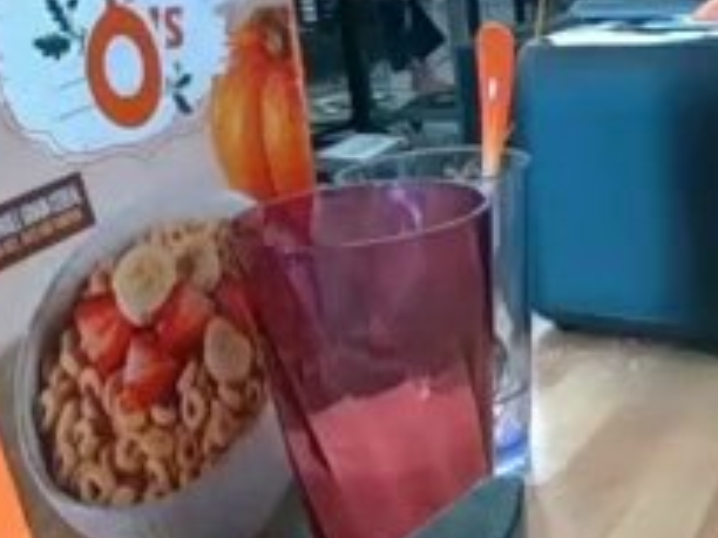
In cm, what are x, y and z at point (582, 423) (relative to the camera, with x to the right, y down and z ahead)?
(11.4, 7.9, 56.9)

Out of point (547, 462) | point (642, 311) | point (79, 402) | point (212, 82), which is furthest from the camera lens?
point (642, 311)

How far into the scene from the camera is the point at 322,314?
384 mm

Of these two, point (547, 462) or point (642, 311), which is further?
point (642, 311)

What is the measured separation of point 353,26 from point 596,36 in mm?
4778

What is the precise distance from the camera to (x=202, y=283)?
43.7 centimetres

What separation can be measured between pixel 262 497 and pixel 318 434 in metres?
0.07

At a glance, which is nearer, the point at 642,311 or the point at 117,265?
the point at 117,265

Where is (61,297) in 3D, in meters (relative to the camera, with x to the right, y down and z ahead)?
(-0.088, 0.009, 0.371)

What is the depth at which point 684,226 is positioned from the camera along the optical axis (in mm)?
618

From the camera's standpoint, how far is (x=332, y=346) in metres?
0.39

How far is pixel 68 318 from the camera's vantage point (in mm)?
374

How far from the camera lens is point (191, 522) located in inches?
16.47

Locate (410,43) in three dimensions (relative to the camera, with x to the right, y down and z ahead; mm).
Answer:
(263, -1057, 5480)

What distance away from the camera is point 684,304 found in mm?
632

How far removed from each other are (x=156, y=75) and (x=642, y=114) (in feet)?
0.98

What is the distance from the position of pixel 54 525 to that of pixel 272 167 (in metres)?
0.18

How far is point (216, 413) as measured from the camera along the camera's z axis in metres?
0.43

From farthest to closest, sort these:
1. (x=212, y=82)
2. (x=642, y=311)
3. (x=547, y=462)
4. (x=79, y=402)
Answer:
1. (x=642, y=311)
2. (x=547, y=462)
3. (x=212, y=82)
4. (x=79, y=402)

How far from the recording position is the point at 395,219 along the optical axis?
454 millimetres

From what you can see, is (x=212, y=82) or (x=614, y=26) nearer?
(x=212, y=82)

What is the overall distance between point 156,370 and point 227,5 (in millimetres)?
142

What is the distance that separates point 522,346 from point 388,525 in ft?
0.47
